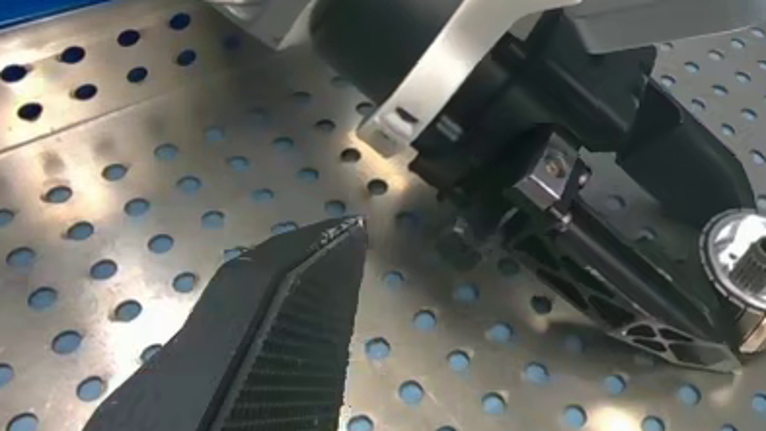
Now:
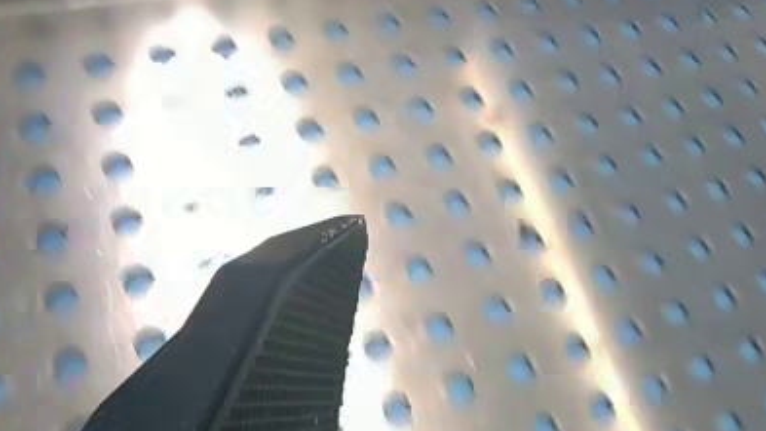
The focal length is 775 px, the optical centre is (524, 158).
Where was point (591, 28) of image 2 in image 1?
hidden
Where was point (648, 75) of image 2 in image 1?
hidden
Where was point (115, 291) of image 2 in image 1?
hidden
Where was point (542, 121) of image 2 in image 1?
hidden
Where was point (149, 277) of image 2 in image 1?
hidden
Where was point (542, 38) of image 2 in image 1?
hidden
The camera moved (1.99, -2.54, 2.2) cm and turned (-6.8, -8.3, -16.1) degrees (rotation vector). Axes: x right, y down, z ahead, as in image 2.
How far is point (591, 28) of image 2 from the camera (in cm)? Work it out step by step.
In image 1: hidden, so can't triangulate
Depth ≈ 26.6 cm
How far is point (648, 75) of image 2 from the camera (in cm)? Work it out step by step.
In image 1: hidden, so can't triangulate
Depth ≈ 26.4 cm
